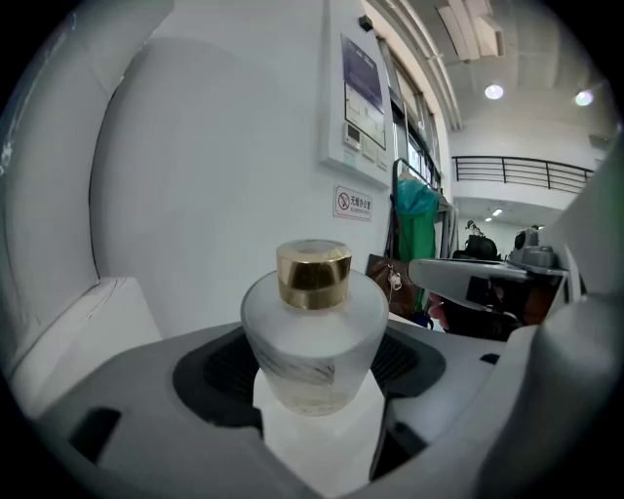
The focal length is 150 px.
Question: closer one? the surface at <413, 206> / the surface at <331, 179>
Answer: The surface at <331, 179>

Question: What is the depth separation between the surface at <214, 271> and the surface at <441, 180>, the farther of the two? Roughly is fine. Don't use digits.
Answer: Two hundred fifty-nine centimetres

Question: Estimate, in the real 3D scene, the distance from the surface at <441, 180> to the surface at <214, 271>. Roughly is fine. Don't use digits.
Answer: Four hundred seventy-six centimetres

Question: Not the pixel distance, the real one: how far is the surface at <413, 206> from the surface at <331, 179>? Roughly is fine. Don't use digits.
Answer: Fifty-five centimetres

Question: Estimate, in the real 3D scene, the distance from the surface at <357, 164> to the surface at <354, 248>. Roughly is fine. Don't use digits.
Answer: Thirty-three centimetres

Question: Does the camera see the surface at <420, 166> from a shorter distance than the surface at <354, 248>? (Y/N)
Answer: N

